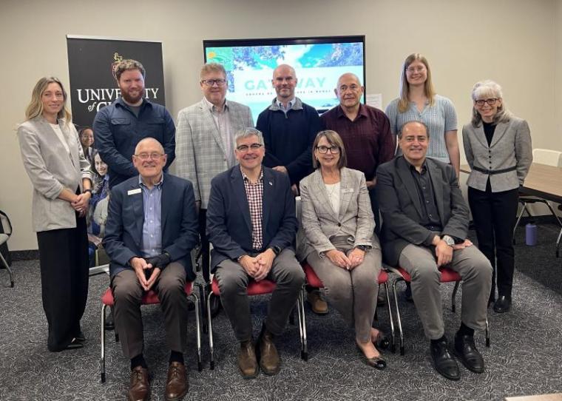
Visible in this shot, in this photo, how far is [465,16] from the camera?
509cm

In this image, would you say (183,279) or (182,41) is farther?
(182,41)

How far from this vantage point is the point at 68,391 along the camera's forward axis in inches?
96.3

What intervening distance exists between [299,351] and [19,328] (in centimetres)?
203

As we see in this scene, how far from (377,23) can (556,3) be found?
6.79ft

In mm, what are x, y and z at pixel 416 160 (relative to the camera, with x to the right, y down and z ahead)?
(853, -253, 2887)

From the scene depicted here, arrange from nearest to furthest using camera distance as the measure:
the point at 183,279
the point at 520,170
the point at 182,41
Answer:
1. the point at 183,279
2. the point at 520,170
3. the point at 182,41

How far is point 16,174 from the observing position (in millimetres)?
4910

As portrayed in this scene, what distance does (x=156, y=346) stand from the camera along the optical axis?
2.92m

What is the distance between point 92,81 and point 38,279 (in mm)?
1962

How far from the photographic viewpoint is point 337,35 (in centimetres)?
498

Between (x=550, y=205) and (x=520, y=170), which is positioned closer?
(x=520, y=170)

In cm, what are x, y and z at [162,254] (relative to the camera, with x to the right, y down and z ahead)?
(-67, 31, 261)

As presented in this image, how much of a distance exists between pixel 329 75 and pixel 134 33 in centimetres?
209

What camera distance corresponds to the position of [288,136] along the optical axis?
324cm

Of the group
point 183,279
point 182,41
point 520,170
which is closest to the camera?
point 183,279

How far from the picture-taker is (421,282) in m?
2.53

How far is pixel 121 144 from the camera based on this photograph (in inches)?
118

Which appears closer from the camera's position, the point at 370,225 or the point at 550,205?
the point at 370,225

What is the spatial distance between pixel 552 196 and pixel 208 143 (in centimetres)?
242

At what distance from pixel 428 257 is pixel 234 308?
1139mm

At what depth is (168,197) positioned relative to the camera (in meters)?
2.69

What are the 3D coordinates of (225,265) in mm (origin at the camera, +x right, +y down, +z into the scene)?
(-314, 373, 2615)
